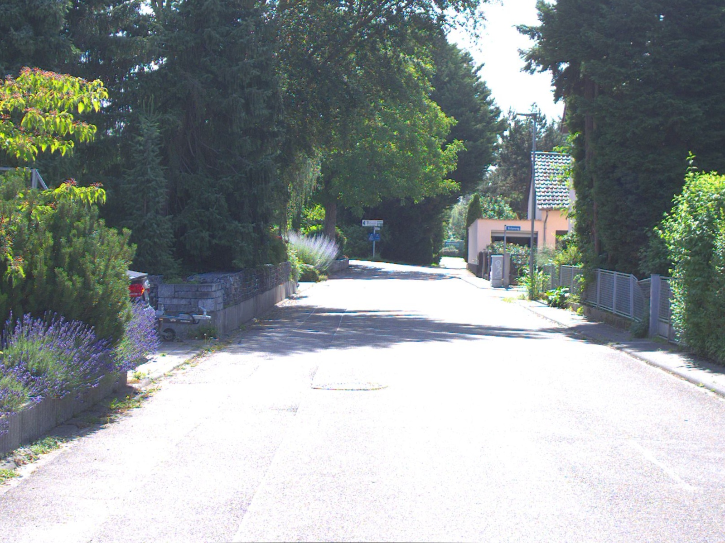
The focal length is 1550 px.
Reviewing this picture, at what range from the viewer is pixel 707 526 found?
329 inches

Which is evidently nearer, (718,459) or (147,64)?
(718,459)

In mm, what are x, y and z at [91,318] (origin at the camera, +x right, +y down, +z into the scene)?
(-2166, 377, 12369)

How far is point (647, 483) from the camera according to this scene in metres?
9.85

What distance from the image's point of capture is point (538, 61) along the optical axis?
34.1m

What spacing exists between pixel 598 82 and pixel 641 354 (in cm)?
1511

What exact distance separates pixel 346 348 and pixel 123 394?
6.98 m

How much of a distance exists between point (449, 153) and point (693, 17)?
45.7m

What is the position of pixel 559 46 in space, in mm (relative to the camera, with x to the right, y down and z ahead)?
(4152, -4720, 32770)

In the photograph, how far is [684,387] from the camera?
55.4 ft

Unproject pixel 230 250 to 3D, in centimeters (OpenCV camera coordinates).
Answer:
(-247, -39, 2916)

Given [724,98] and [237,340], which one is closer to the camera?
[237,340]

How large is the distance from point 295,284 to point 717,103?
12255 millimetres

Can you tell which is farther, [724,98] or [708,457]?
[724,98]

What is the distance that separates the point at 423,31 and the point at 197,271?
9.18 metres

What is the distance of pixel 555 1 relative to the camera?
32.8 metres

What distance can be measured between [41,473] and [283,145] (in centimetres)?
2489

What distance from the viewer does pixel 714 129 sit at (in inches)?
1223

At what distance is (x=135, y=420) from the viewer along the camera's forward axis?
12367mm

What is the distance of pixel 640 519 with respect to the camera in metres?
8.47

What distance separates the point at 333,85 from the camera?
33.4 metres

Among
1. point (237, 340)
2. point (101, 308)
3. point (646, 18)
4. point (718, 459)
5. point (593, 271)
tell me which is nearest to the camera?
point (718, 459)

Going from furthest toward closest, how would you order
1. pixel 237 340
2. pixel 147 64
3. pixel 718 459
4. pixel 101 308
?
pixel 147 64
pixel 237 340
pixel 101 308
pixel 718 459
